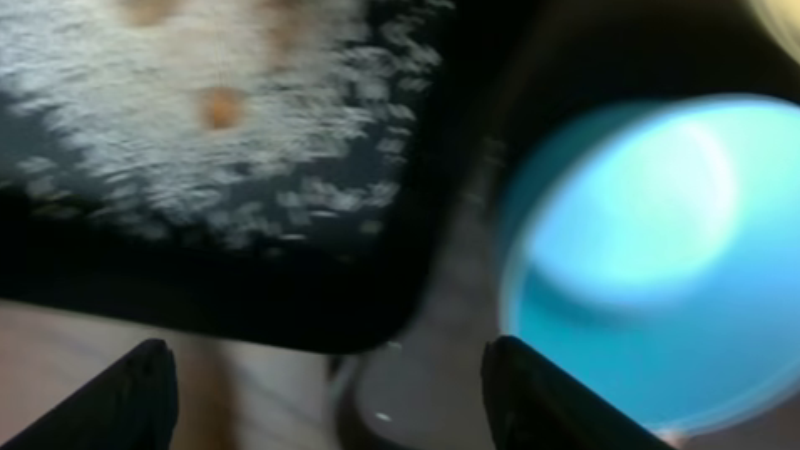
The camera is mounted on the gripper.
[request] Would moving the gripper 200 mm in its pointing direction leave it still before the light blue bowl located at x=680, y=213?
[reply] nope
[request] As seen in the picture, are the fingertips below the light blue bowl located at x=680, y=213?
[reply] Yep.
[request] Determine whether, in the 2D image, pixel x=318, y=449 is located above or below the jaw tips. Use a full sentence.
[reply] In the 2D image, pixel x=318, y=449 is below the jaw tips.
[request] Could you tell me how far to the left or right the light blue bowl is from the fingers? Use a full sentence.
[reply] Lining my fingers up with the light blue bowl takes a sideways move of 140 mm to the right.
